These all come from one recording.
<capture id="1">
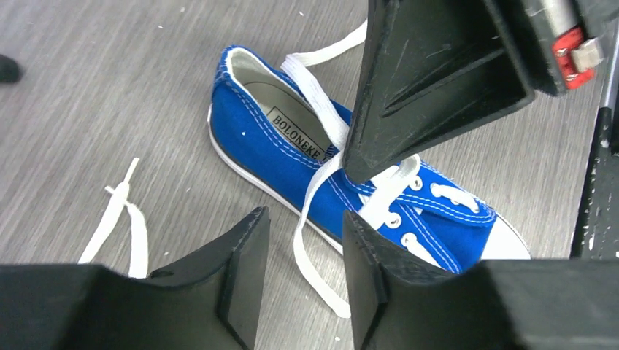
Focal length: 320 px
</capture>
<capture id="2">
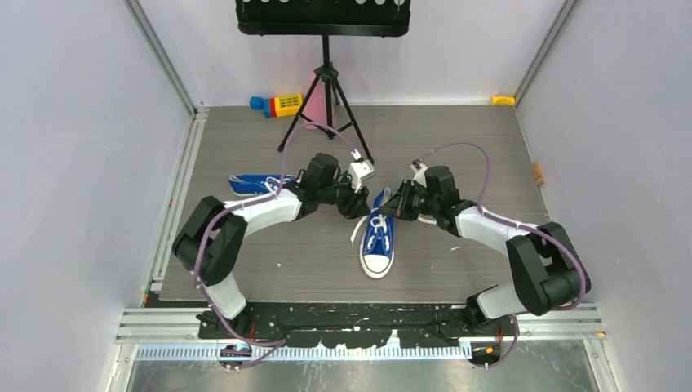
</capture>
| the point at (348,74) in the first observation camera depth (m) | 0.255 |
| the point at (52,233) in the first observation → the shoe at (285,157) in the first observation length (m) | 0.157 |
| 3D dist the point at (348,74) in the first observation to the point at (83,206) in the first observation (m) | 0.212 |
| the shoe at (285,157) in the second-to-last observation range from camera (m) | 0.177 |
